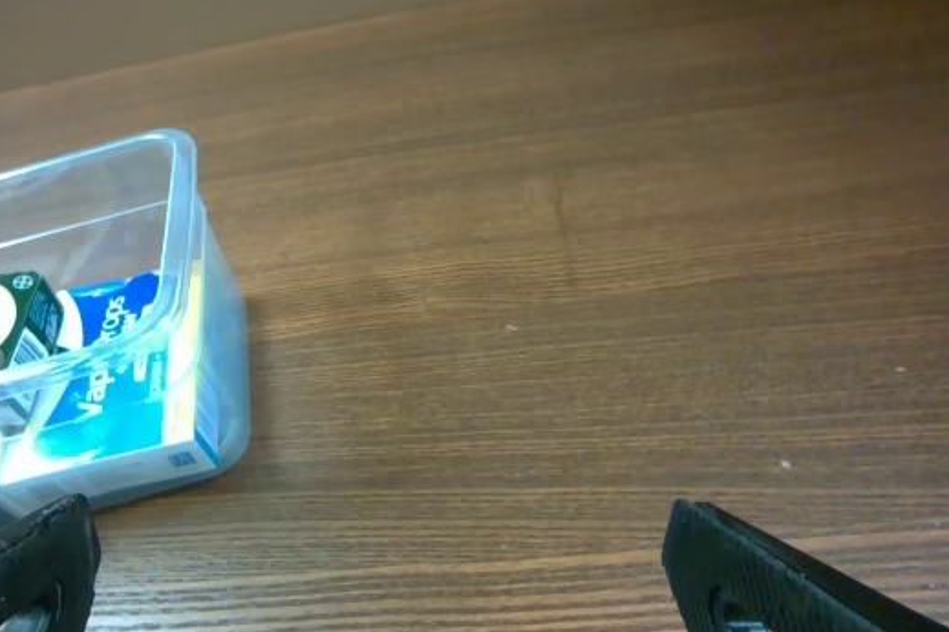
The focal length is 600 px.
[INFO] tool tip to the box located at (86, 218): 10 inches
